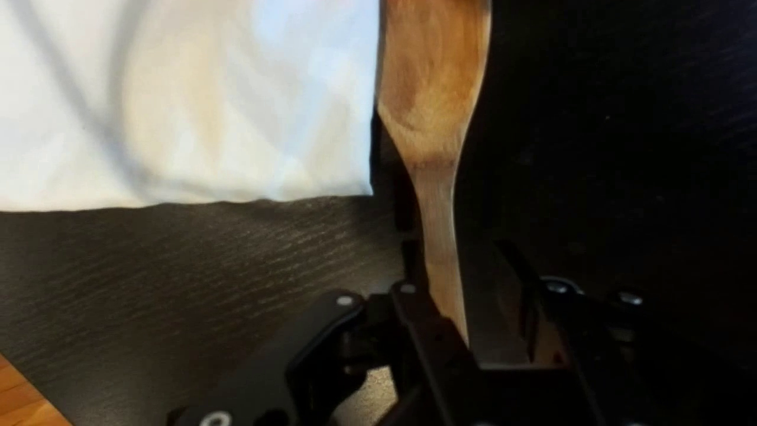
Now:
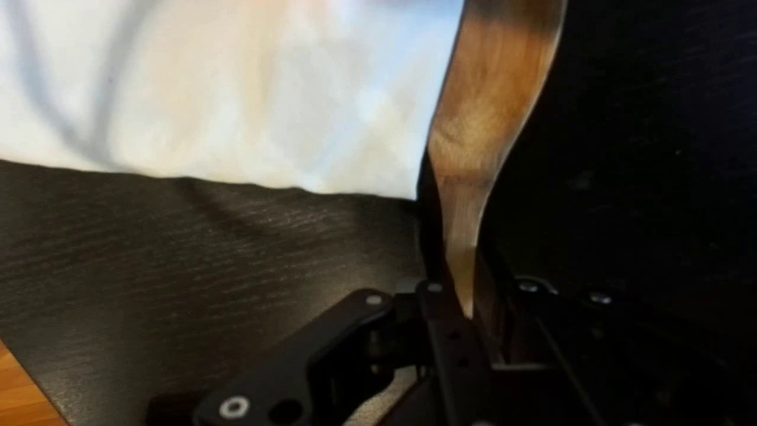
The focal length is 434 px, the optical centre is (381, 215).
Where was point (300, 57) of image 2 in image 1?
[242, 83]
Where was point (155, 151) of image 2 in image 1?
[132, 184]
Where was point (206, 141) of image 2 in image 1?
[174, 169]
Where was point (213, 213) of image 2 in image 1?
[197, 234]
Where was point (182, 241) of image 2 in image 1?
[173, 263]
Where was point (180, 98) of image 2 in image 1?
[145, 134]
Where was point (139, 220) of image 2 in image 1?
[132, 250]
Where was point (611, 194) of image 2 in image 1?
[554, 164]
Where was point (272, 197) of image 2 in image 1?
[246, 211]
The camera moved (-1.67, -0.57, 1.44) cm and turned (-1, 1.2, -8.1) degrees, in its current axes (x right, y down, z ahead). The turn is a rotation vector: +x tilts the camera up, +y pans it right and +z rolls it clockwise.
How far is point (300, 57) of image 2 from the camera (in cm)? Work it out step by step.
Match in image 1: (242, 83)
Lens distortion: small
Corrected for the turn = (242, 83) rotated by (1, -1.2, 8.1) degrees = (252, 55)
Parallax in x = 252 − 300 = -48 px
Pixels from centre = 252 − 381 = -129 px
Depth = (focal length × move right − pixels from centre × move ahead) ÷ parallax = (434 × (-1.67) − (-129) × 1.44) ÷ (-48) = (-724.78 − (-185.76)) ÷ (-48) = -539.02 ÷ (-48) = 11.2 cm
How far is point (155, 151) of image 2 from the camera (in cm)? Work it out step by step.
Match in image 1: (132, 184)
Lens distortion: small
Corrected for the turn = (132, 184) rotated by (1, -1.2, 8.1) degrees = (127, 140)
Parallax in x = 127 − 155 = -28 px
Pixels from centre = 127 − 381 = -254 px
Depth = (focal length × move right − pixels from centre × move ahead) ÷ parallax = (434 × (-1.67) − (-254) × 1.44) ÷ (-28) = (-724.78 − (-365.76)) ÷ (-28) = -359.02 ÷ (-28) = 12.8 cm
